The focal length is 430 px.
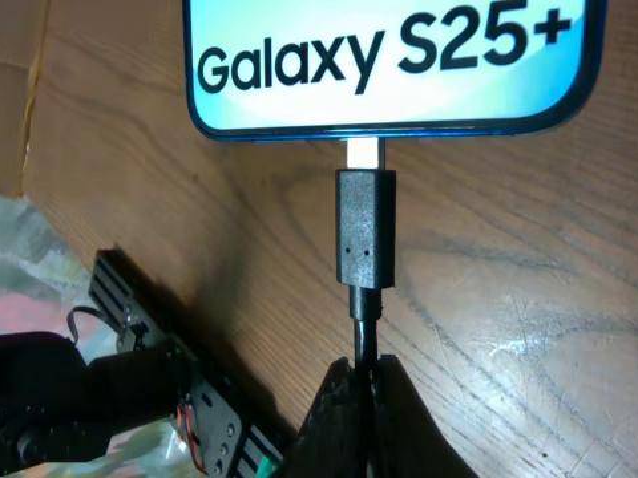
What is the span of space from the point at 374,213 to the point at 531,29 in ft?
0.130

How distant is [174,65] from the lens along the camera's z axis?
43.5 centimetres

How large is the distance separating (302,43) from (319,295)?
242 millimetres

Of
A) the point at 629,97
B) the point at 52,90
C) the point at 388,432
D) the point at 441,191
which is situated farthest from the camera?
the point at 52,90

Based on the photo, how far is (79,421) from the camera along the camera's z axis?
30.8 cm

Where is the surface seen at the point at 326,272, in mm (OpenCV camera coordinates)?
(6, 24, 303)

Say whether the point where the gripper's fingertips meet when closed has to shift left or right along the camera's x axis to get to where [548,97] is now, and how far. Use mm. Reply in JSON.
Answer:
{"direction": "right", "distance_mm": 27}

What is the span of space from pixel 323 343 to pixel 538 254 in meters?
0.159

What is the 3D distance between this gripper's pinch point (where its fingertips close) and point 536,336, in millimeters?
154

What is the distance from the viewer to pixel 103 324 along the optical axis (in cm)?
48.1

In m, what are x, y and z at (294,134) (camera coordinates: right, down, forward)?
(-0.004, -0.019, 0.081)

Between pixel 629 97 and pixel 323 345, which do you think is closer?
pixel 629 97

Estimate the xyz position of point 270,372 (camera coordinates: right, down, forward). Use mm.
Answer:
(-37, 105, 342)

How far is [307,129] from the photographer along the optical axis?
0.079 meters

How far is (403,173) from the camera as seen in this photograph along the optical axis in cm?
26.0

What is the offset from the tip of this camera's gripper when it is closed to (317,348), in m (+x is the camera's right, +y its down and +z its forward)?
(-0.008, 0.044, 0.215)

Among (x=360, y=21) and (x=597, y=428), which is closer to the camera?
(x=360, y=21)

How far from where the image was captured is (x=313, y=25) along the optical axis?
0.249 ft

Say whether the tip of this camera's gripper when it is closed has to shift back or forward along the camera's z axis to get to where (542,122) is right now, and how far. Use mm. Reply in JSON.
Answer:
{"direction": "back", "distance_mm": 32}

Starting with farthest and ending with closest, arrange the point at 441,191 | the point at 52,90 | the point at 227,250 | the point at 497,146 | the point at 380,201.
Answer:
the point at 52,90
the point at 227,250
the point at 441,191
the point at 497,146
the point at 380,201

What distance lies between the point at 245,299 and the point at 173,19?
0.290 m

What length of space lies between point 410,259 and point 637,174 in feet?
0.405

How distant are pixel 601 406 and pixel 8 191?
2.793ft

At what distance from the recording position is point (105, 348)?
48.6 centimetres

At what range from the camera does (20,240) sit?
0.837m

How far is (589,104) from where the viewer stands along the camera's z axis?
0.193m
